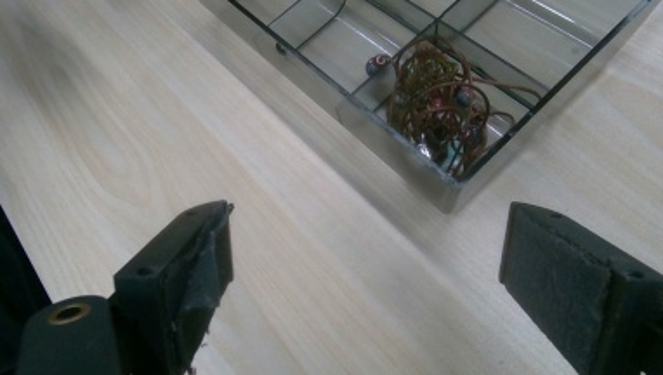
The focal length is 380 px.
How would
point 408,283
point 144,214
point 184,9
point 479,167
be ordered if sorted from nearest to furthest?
point 479,167 → point 408,283 → point 144,214 → point 184,9

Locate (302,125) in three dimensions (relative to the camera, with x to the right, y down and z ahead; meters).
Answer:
(-0.014, -0.030, 0.188)

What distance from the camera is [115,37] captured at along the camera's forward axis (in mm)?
237

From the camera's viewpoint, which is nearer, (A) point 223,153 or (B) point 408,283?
(B) point 408,283

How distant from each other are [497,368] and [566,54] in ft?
0.469

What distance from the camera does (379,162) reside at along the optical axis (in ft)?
0.570

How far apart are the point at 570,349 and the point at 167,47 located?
23.9cm

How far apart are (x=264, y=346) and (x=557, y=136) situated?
0.154 m

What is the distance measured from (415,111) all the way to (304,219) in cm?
6.7

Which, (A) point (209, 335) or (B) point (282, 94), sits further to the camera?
(B) point (282, 94)

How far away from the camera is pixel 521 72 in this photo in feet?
0.580

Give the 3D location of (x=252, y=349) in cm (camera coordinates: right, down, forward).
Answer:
(-3.3, 6.7, 15.3)

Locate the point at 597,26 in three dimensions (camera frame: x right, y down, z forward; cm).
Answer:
(12.6, -7.6, 17.9)

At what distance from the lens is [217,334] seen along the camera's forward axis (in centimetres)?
15.8

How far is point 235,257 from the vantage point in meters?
0.169

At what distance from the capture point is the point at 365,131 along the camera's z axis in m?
0.149

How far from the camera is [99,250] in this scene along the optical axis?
0.600 feet

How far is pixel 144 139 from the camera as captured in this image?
7.99 inches

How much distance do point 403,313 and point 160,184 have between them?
0.436 feet

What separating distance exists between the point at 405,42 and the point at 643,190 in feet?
0.403

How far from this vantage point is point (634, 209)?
5.82 inches

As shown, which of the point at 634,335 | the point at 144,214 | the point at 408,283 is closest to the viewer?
the point at 634,335

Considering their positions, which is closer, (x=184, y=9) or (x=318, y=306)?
(x=318, y=306)
